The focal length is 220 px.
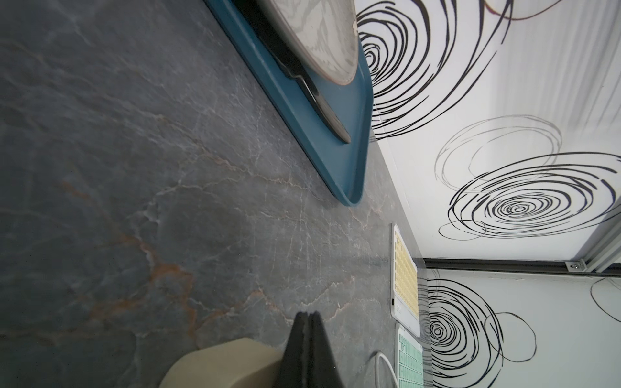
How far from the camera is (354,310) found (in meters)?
0.218

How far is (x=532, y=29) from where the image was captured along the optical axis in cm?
26.3

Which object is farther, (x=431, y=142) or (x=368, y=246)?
(x=431, y=142)

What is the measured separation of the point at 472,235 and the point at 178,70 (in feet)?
2.581

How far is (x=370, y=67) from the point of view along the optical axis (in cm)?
32.7

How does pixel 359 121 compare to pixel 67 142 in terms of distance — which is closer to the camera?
pixel 67 142

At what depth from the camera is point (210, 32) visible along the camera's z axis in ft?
0.352

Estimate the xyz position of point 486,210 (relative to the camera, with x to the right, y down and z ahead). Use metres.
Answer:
(0.448, 0.034, 0.542)

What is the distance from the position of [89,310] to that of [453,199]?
630 millimetres

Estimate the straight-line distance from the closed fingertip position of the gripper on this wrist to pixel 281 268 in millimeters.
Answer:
42

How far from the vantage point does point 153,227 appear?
0.256 ft

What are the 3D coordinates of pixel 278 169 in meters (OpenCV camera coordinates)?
(-0.019, -0.016, 0.141)

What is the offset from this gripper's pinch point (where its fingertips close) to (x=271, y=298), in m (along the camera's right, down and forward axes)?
(-0.021, 0.004, 0.028)

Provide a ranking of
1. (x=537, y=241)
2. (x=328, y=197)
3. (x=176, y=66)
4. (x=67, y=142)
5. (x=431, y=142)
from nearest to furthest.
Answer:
(x=67, y=142)
(x=176, y=66)
(x=328, y=197)
(x=431, y=142)
(x=537, y=241)

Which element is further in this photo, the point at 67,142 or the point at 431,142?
the point at 431,142

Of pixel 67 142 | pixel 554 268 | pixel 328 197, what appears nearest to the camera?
pixel 67 142

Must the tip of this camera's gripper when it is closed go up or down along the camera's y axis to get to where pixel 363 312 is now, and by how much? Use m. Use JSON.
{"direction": "down", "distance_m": 0.069}

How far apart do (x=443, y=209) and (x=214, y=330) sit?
0.623m

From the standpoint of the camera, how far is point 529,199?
48.2 centimetres

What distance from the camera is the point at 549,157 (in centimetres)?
39.2

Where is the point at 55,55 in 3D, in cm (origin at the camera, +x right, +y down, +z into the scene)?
(-7.2, -3.8, 6.2)

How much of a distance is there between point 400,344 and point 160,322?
0.380m

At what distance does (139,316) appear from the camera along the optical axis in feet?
0.235

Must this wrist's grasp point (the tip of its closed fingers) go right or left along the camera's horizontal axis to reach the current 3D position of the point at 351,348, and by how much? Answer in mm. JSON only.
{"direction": "right", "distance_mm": 40}

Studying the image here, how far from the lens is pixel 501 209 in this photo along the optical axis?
525mm

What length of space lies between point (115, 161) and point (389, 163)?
0.472 m

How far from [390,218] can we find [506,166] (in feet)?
0.844
